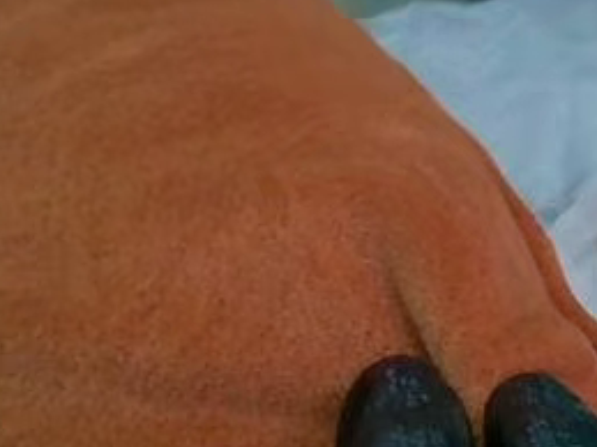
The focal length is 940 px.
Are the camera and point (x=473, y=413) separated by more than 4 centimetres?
Yes

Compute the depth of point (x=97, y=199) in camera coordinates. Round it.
Approximately 13 centimetres

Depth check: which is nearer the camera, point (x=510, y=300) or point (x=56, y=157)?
Point (x=510, y=300)

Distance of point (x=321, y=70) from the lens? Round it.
Approximately 15 centimetres

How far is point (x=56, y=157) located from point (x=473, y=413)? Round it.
Approximately 7 centimetres

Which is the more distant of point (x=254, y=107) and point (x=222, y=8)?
Point (x=222, y=8)

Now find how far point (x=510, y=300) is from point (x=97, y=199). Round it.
Approximately 6 centimetres

